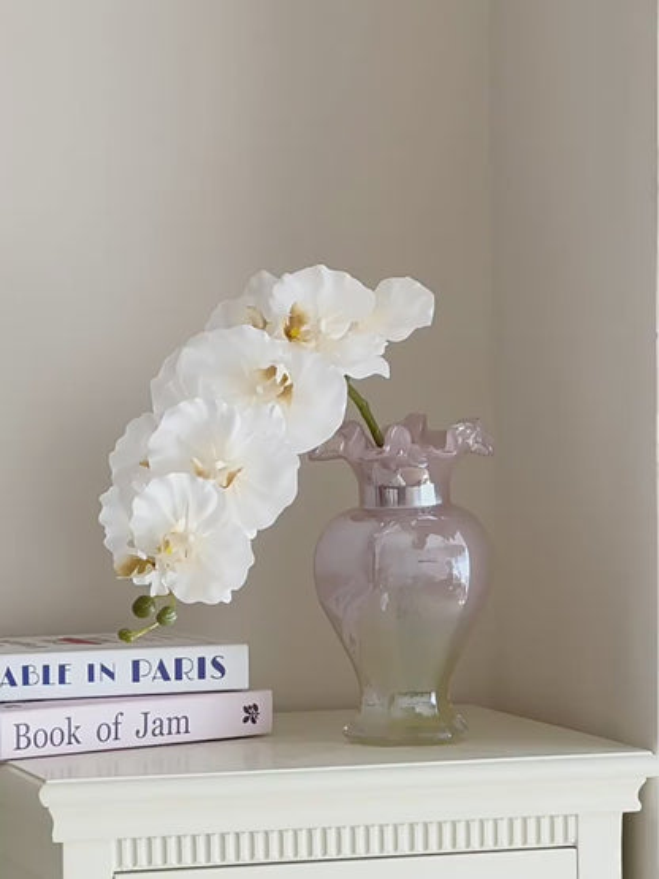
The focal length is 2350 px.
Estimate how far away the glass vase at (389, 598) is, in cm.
156.6
